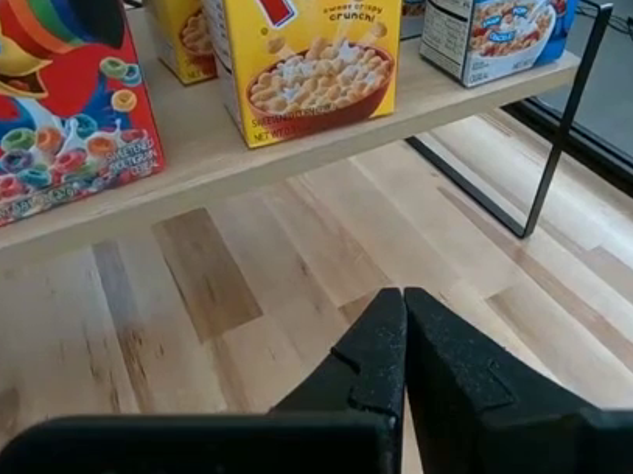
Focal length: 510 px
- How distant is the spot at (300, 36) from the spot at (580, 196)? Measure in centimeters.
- about 32.4 cm
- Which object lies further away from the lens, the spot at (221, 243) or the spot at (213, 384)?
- the spot at (221, 243)
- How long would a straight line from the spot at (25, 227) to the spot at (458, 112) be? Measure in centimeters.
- about 19.7 cm
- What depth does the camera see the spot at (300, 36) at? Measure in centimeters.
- about 19.4 cm
